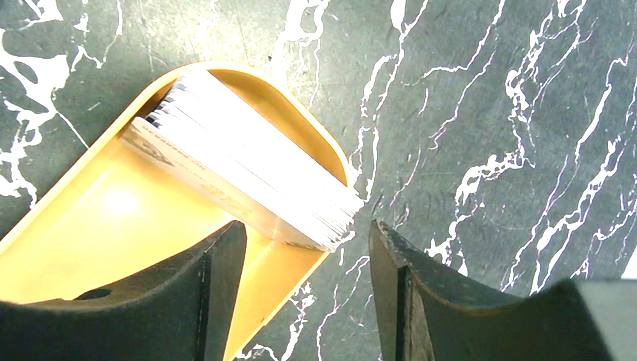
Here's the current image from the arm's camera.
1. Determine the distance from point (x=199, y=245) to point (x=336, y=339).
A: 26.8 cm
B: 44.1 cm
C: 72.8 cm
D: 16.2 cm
D
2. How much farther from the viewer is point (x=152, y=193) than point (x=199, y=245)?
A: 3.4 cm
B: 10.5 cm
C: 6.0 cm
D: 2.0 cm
C
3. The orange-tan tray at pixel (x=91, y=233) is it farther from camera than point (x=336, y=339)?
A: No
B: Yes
A
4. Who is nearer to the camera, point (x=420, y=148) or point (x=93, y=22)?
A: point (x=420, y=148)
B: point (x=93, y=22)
B
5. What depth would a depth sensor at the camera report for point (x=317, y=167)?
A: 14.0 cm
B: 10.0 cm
A
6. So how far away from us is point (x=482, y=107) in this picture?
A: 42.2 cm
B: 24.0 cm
B
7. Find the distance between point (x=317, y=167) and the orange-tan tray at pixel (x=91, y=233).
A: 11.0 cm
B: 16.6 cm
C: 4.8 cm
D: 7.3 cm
A
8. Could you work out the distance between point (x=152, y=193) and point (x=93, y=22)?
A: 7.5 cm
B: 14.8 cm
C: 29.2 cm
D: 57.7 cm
A
